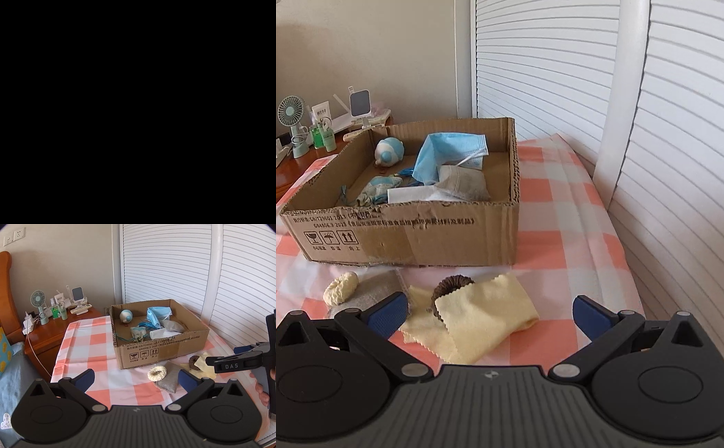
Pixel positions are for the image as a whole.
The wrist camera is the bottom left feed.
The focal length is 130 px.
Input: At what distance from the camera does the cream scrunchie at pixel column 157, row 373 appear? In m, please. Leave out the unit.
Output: 0.287
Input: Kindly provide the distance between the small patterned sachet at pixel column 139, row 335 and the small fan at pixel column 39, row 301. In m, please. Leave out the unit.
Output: 0.649
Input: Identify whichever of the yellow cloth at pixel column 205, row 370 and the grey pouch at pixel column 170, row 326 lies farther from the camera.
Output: grey pouch
